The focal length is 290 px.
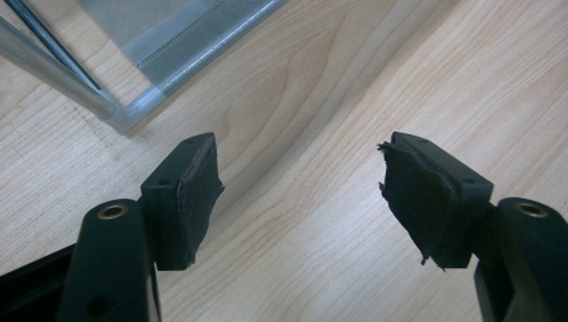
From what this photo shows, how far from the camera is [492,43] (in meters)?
0.217

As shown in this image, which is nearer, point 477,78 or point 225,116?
point 225,116

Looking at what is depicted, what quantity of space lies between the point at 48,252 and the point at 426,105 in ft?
0.837

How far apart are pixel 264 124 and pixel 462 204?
0.445ft

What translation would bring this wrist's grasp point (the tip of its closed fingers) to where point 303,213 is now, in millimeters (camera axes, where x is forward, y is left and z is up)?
(75, -7, -38)

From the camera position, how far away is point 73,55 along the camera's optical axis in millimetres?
183

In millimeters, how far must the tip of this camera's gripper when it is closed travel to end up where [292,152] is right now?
81

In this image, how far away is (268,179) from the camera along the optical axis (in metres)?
0.184

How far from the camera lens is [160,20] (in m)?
0.192

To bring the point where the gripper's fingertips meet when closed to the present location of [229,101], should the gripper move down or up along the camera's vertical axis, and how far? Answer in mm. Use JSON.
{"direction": "up", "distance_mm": 34}

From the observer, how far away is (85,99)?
5.17 inches

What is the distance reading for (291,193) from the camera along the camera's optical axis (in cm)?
18.4

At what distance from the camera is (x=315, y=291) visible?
17.7 centimetres

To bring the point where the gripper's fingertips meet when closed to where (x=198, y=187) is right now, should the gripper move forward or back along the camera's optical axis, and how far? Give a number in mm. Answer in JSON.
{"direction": "back", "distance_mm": 19}

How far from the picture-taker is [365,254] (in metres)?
0.183

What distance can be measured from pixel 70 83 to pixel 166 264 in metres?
0.091

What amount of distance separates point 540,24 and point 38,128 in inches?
14.23

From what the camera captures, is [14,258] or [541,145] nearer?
[14,258]

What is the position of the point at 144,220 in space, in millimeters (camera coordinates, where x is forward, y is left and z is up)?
(71, 34, -15)

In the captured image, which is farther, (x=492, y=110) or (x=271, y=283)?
(x=492, y=110)

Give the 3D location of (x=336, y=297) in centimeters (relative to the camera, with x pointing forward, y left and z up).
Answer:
(17.7, -3.2, -8.3)

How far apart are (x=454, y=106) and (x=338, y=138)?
9.0cm

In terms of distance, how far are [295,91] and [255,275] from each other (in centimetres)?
11.9

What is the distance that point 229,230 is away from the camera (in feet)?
0.581

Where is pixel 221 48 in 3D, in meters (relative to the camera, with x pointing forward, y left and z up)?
(0.192, 0.041, 0.074)
